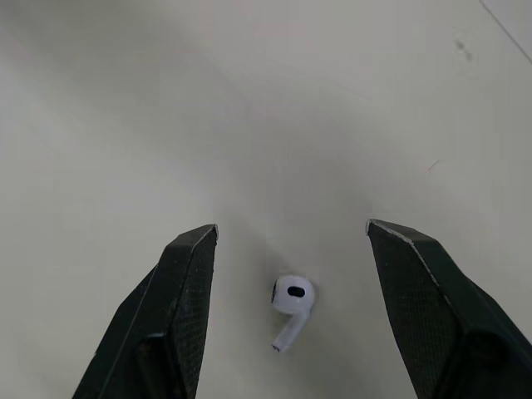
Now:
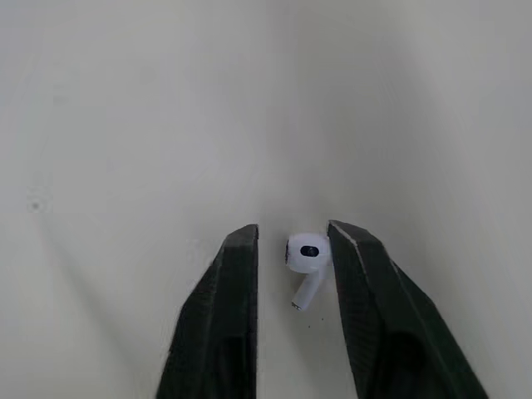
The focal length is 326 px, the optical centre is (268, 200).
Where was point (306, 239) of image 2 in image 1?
moved
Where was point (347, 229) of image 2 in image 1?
on the gripper
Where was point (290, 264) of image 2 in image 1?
moved
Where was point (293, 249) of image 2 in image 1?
moved
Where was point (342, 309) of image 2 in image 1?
on the gripper
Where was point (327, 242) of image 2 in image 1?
on the gripper
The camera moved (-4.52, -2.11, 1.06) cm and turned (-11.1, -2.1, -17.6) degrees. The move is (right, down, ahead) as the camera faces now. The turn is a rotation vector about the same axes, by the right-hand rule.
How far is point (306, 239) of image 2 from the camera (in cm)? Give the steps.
In image 1: it moved, so can't triangulate
Estimated depth: about 10.3 cm
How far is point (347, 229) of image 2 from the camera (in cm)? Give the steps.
In image 1: it moves with the camera, so can't triangulate
Estimated depth: about 8.9 cm
